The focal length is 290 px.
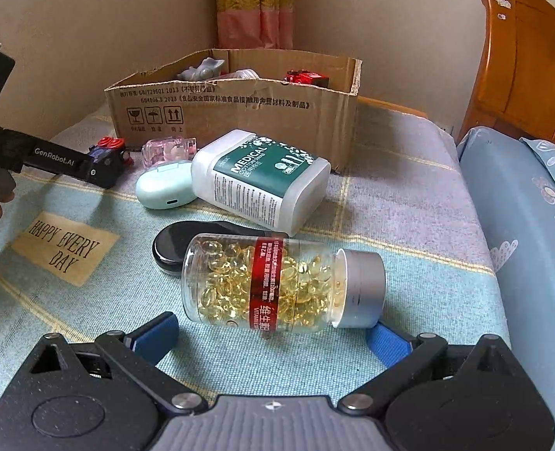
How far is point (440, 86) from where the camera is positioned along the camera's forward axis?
93.2 centimetres

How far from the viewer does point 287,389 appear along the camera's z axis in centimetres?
12.4

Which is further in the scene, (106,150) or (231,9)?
(231,9)

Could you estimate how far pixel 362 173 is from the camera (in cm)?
26.5

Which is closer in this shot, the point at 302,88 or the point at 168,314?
the point at 168,314

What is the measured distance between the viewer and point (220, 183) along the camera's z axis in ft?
0.63

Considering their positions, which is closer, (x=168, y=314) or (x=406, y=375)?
(x=406, y=375)

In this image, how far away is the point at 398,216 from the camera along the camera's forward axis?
221 millimetres

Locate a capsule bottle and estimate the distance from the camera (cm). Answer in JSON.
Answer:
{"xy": [279, 283], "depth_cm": 11.3}

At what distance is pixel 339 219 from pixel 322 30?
1.07 m

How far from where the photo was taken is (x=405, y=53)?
2.955 feet

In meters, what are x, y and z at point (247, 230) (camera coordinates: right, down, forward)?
(-0.019, 0.003, 0.185)

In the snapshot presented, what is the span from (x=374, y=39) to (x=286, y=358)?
3.833ft

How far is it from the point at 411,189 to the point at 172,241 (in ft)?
0.70

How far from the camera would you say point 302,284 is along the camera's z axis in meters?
0.12

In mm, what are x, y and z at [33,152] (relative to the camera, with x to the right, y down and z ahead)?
(-162, -54, 138)

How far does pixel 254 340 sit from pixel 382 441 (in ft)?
0.36

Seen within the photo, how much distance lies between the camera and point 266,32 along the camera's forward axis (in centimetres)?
74.0
